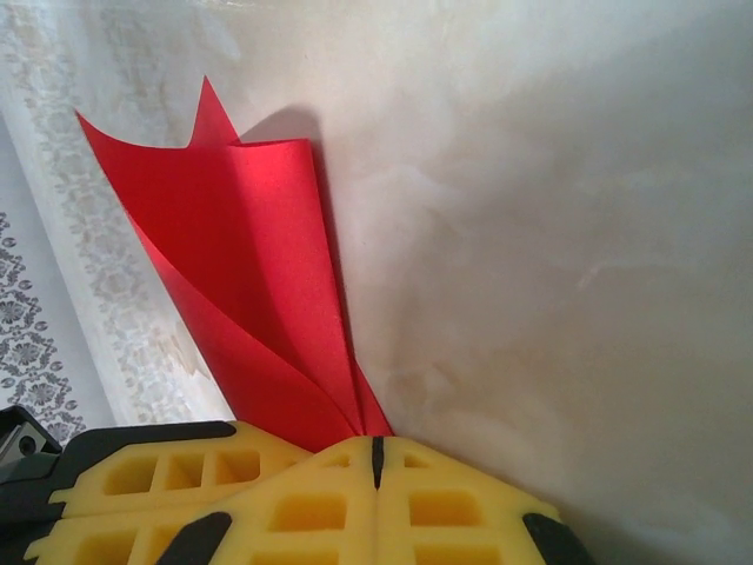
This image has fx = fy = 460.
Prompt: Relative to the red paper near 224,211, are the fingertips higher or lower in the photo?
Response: lower

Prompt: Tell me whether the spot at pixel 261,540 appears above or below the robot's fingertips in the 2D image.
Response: below

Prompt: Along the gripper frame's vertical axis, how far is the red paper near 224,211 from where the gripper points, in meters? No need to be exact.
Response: up: 0.04 meters

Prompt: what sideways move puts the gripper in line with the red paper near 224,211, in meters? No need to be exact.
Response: left: 0.04 meters

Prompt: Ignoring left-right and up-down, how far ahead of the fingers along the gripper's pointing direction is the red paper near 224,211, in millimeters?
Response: 35 millimeters

